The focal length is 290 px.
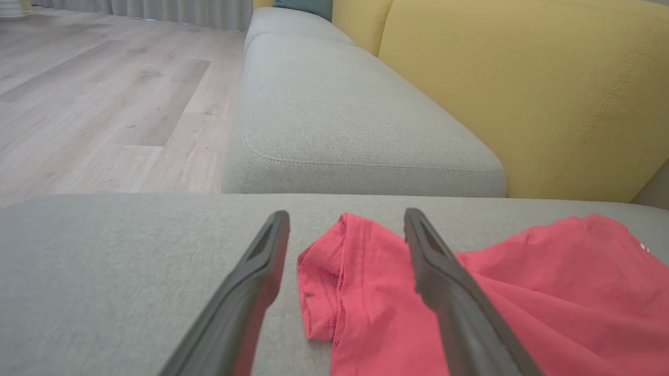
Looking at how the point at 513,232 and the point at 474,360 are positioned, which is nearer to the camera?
the point at 474,360

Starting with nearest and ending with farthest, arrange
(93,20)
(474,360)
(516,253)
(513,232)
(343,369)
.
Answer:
(474,360) → (343,369) → (516,253) → (513,232) → (93,20)

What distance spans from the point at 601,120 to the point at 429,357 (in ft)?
1.843

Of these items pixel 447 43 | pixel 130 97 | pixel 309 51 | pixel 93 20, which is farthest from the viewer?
pixel 93 20

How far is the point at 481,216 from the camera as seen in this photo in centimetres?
35.2

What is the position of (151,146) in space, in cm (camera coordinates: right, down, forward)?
(-64.6, -14.8, 104.6)

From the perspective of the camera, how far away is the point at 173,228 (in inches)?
10.43

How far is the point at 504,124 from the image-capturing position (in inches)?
25.95

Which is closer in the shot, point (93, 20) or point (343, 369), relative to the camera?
point (343, 369)

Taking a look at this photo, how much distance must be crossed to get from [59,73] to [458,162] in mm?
1902

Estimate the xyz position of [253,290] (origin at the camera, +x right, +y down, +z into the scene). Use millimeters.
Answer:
(-20, 26, 74)

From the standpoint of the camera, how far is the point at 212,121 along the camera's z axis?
127.6 cm

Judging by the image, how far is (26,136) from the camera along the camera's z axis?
96.5 cm

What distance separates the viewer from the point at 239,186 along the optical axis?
0.481m

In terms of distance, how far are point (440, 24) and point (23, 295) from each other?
1.104 m

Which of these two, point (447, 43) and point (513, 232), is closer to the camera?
point (513, 232)

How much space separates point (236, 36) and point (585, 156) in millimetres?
3073

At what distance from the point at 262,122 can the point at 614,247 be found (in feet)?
1.738

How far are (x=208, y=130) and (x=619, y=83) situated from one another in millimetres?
1242

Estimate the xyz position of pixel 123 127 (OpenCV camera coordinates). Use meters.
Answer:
(-0.795, -0.228, 1.112)

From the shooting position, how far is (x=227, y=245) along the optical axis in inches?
10.00

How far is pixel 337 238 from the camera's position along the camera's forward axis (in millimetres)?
231

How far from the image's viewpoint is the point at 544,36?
0.578 metres
